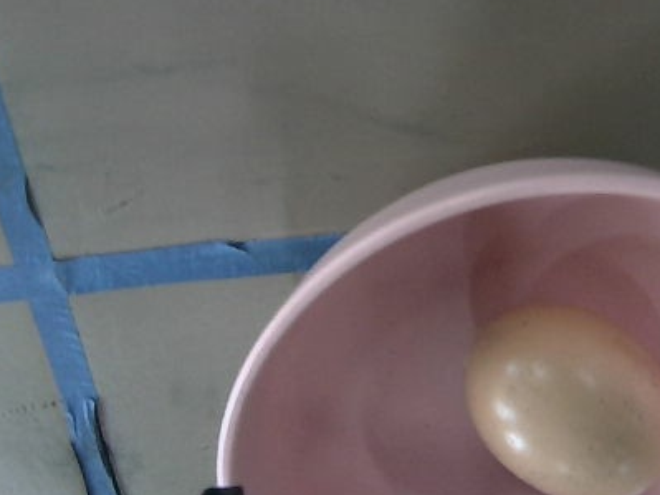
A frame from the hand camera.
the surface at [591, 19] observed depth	16.2cm
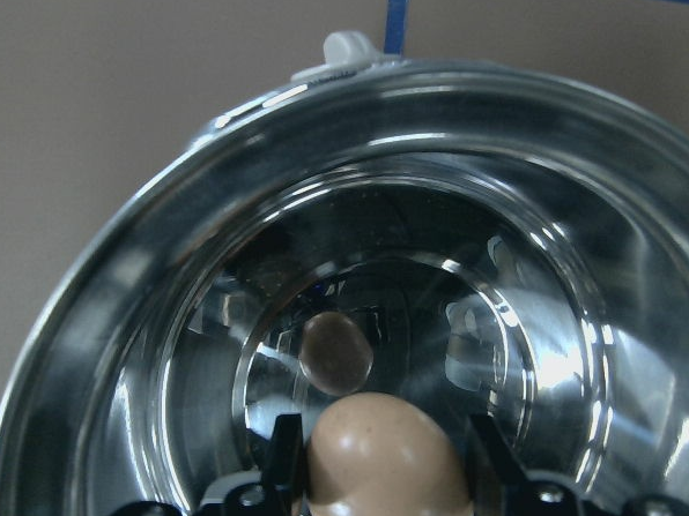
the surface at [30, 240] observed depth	26.4cm
